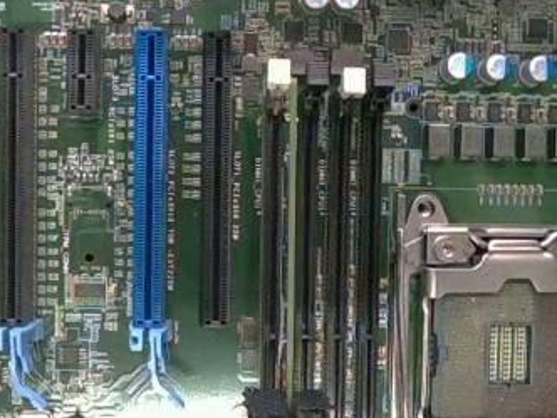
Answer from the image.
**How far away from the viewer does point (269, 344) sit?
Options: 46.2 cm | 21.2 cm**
21.2 cm

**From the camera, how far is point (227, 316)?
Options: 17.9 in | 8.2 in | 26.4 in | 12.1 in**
8.2 in

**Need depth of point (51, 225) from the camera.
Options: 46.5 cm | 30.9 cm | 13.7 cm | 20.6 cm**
20.6 cm

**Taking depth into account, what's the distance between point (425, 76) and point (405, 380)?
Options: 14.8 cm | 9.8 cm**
9.8 cm

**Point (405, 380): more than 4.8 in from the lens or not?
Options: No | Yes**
Yes

